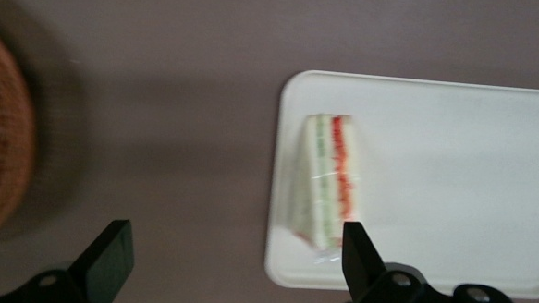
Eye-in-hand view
the reddish-brown wicker basket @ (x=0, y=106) horizontal offset from tool tip: 10.5 inches to the left
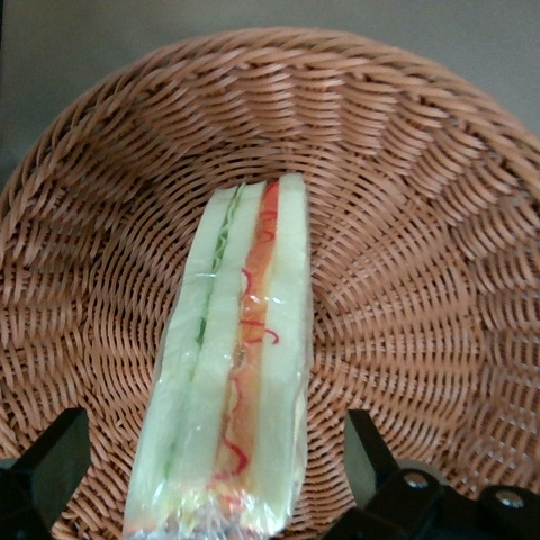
the basket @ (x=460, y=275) horizontal offset from tool tip: 4.6 inches to the right
